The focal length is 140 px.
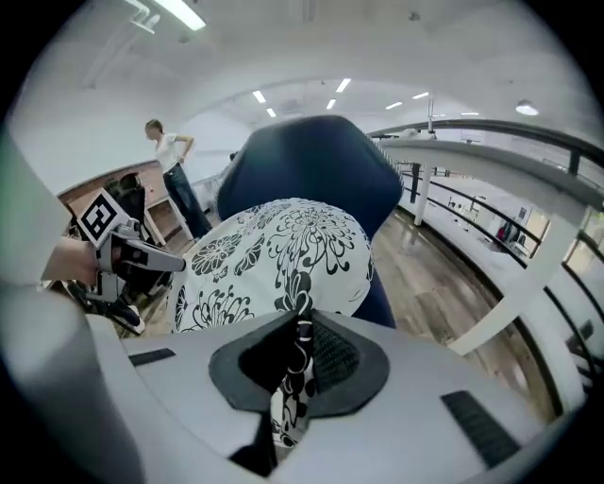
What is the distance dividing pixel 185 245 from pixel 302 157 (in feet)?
7.340

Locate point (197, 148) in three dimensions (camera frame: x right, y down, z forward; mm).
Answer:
(-2551, -2205, 2584)

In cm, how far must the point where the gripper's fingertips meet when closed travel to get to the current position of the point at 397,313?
80.8

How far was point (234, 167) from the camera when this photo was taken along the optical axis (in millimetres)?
331

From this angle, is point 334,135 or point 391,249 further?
point 391,249

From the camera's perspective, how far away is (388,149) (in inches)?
19.09

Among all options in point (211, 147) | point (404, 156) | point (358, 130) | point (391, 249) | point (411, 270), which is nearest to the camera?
point (358, 130)

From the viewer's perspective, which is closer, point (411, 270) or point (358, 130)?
point (358, 130)

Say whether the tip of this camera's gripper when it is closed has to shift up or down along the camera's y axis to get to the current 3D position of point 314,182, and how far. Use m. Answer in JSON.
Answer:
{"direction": "up", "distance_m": 0.195}

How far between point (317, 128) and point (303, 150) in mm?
76

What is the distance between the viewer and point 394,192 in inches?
11.40

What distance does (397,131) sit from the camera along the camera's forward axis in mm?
1334

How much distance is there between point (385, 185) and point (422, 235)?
4.013 ft

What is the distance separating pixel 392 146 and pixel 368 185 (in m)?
0.344

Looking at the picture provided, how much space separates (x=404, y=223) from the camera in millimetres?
1321

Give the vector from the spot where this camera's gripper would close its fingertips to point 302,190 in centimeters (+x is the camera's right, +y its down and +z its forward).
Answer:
(0.3, -17.7, 23.3)

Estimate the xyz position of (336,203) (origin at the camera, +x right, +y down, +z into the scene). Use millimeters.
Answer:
(81, -92, 343)

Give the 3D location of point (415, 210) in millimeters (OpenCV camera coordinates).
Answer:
(1276, -347, 1359)

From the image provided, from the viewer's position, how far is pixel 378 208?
12.87 inches

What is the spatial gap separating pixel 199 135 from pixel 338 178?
13.944 feet

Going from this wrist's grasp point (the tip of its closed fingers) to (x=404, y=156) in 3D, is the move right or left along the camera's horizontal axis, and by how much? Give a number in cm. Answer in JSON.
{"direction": "right", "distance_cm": 37.5}

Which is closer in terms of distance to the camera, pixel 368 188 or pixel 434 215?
pixel 368 188

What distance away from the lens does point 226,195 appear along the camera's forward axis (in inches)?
13.27

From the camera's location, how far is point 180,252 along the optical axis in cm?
156.6

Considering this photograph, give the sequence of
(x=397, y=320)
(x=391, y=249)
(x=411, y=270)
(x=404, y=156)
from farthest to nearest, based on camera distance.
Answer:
(x=391, y=249) → (x=411, y=270) → (x=397, y=320) → (x=404, y=156)

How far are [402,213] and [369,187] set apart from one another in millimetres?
1591

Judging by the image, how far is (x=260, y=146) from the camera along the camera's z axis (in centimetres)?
32.3
